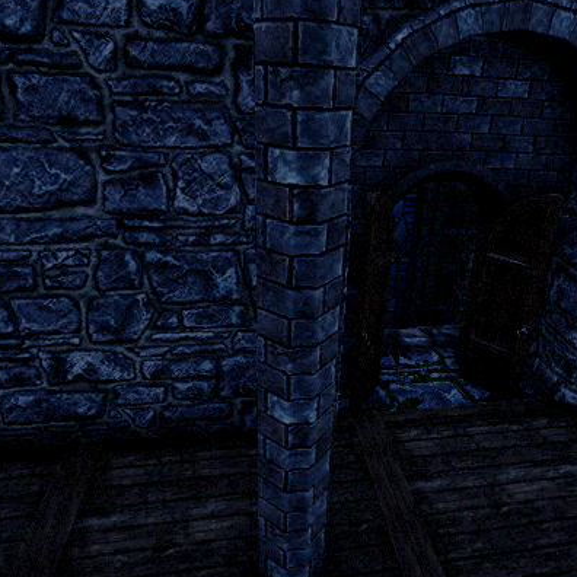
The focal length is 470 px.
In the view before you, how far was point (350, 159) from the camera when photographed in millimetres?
2514

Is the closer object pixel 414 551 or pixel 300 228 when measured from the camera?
pixel 300 228

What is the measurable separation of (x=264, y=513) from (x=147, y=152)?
2951 millimetres

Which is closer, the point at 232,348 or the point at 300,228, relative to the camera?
the point at 300,228

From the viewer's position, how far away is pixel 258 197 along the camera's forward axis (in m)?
2.49

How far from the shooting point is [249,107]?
12.6 ft

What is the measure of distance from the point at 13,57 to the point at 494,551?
18.0ft

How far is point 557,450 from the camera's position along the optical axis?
4935mm

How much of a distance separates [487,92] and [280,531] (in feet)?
14.6

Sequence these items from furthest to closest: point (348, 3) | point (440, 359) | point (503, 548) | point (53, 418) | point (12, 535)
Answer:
point (440, 359), point (53, 418), point (12, 535), point (503, 548), point (348, 3)

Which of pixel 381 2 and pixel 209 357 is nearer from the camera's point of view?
pixel 381 2

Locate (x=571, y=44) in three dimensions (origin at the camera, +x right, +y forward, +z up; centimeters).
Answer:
(248, 373, 214)

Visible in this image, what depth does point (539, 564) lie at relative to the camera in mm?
3818

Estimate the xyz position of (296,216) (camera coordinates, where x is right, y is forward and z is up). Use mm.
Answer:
(51, 2387, 377)

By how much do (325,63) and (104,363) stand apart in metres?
3.73

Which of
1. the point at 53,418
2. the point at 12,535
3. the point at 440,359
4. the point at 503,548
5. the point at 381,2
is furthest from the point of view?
the point at 440,359

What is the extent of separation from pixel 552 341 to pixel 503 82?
317 cm

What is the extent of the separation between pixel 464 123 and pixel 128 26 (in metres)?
3.26

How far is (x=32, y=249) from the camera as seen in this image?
4.23 m

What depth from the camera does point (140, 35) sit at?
3576mm

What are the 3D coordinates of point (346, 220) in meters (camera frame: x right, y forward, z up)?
(0.33, 2.60, 0.39)

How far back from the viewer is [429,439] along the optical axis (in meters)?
5.14

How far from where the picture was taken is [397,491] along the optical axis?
4.47 meters
